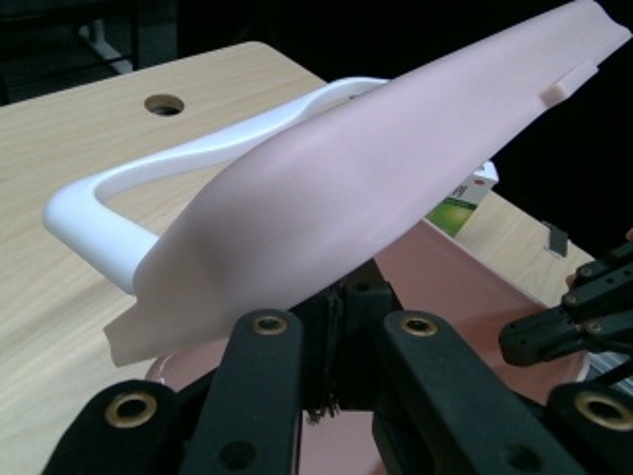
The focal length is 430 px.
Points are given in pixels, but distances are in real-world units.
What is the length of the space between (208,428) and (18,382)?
0.308 meters

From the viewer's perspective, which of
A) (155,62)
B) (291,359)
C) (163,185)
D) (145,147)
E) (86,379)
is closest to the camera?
(291,359)

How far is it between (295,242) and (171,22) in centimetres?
232.0

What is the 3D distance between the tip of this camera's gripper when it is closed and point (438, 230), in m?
0.201

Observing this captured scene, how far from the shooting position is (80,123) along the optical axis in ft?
1.522

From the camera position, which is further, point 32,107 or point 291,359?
point 32,107

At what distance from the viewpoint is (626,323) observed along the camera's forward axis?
9.40 inches

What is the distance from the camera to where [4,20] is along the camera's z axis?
38.86 inches

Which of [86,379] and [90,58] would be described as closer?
[86,379]

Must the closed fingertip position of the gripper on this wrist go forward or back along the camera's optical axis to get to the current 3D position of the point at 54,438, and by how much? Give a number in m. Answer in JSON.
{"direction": "forward", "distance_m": 0.151}

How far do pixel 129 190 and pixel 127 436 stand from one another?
0.408 m

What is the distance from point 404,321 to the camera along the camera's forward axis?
7.7 cm

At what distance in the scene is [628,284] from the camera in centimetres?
24.8

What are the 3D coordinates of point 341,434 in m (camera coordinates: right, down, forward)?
(0.017, 0.144, 0.315)

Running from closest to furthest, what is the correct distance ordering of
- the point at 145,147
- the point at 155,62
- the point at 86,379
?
the point at 86,379 → the point at 145,147 → the point at 155,62

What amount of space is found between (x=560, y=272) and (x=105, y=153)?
20.46 inches

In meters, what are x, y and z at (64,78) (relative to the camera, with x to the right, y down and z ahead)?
(-0.947, -0.599, 1.520)

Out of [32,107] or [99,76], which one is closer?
[32,107]

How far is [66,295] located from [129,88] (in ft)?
1.044

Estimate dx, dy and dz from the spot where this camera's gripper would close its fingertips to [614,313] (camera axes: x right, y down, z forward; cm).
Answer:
(16.4, 3.6, 13.8)

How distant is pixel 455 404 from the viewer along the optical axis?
0.057 meters

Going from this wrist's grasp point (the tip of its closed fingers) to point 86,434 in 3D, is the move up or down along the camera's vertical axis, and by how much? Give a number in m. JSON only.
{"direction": "down", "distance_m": 0.018}

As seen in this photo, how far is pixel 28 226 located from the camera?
14.16 inches

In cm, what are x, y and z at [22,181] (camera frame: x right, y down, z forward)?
(-28.5, -5.5, 39.0)

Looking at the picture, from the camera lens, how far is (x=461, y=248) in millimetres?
291

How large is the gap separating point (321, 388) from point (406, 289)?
0.855 ft

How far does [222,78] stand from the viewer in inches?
23.63
